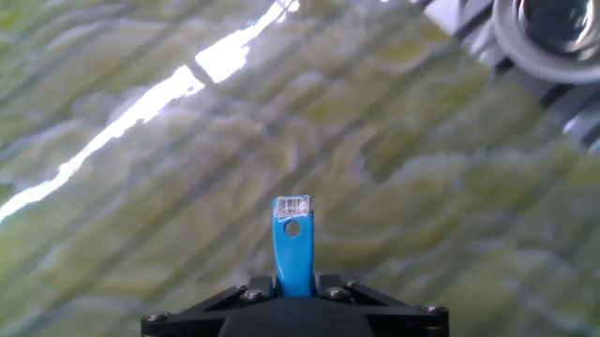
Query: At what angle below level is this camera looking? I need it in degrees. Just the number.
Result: 75
